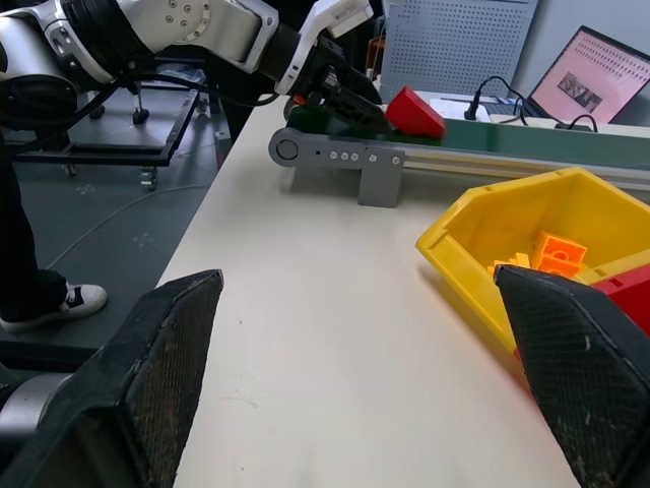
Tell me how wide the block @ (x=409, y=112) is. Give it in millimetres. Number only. 36
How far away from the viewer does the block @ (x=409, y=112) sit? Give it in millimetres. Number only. 399
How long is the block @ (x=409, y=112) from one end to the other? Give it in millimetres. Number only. 62
